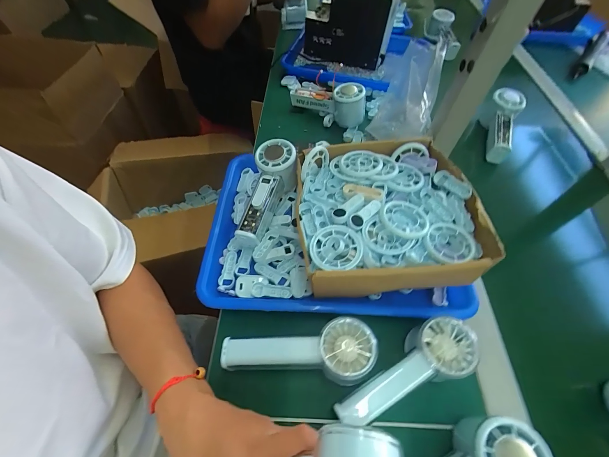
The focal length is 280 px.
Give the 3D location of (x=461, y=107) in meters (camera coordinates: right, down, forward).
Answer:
(0.231, -0.178, 0.409)

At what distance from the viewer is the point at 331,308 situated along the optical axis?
12.57 inches

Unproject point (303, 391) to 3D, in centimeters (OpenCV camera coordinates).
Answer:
(-0.1, 17.7, 30.2)

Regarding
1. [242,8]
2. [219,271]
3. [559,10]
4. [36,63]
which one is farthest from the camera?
[36,63]

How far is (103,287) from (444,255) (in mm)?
368

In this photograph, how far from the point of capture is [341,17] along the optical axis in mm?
584

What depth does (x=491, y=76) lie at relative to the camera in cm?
36.4

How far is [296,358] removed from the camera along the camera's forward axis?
0.28 metres

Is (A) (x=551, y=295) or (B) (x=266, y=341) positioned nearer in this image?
(B) (x=266, y=341)

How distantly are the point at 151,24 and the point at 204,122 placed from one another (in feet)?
1.23

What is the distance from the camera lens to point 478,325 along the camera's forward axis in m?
0.34

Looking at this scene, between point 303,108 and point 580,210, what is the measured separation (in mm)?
599

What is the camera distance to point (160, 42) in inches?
39.05

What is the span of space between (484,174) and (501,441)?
45.2 centimetres

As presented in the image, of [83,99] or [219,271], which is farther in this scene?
[83,99]

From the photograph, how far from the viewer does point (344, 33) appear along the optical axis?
60.8cm

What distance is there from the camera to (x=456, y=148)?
0.60m

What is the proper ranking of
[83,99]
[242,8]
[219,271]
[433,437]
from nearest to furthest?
[433,437]
[219,271]
[242,8]
[83,99]

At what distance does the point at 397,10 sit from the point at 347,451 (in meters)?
0.90

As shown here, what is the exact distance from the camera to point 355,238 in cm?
32.0

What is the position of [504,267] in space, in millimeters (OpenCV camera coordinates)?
(595, 116, 830)

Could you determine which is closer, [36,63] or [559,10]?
[559,10]

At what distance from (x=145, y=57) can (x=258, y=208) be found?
47.64 inches
